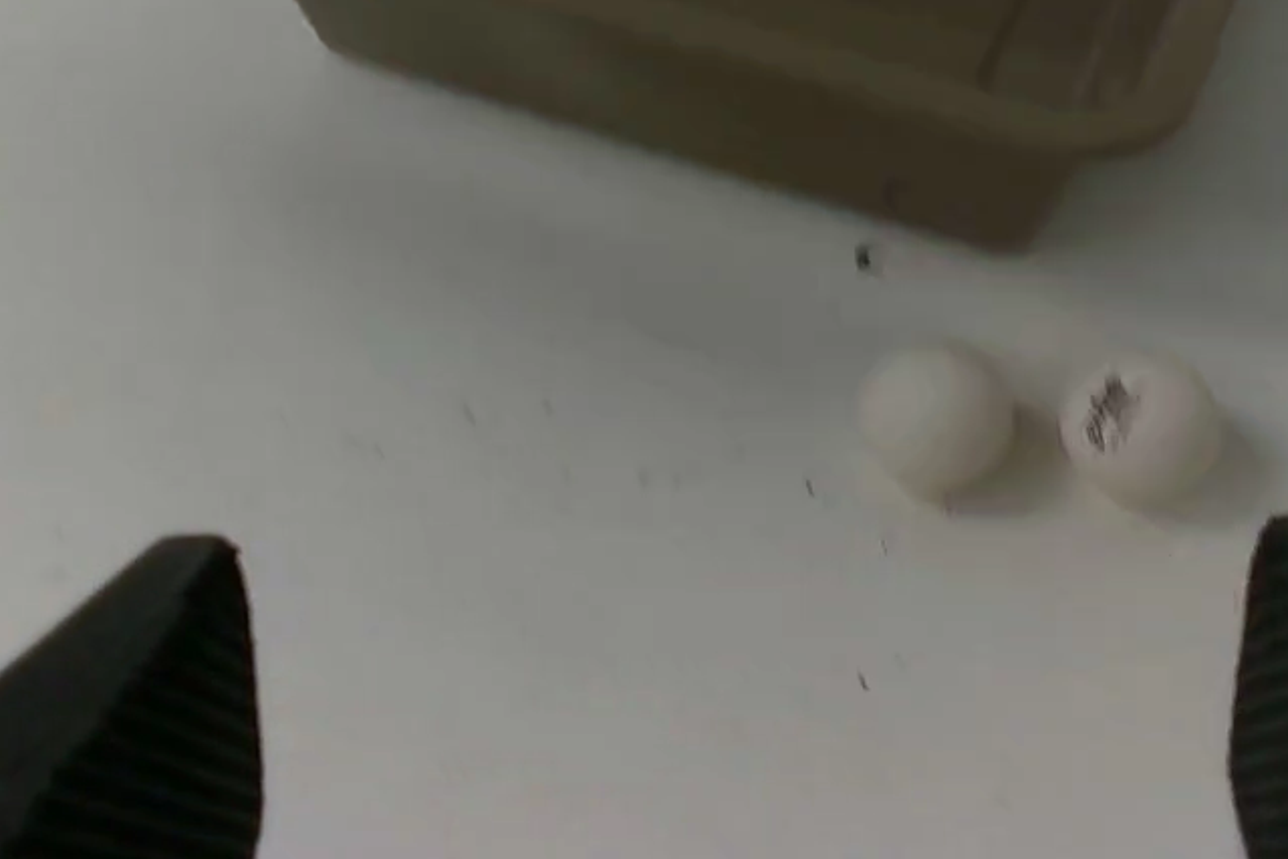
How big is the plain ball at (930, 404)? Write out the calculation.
Real span ≈ 3.8 cm
Edges: (901, 351), (972, 482)
Span in pixels = √((972 - 901)² + (482 - 351)²) = 149 px
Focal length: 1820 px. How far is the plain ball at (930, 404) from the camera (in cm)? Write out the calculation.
Distance = focal length × real span / span in pixels = 1820 × 3.8 / 149 = 46.4 cm
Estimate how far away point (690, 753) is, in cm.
44.4
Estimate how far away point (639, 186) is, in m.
0.564
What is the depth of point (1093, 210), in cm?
55.9
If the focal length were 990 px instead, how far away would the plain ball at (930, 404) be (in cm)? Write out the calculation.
Distance = focal length × real span / span in pixels = 990 × 3.8 / 149 = 25.2 cm
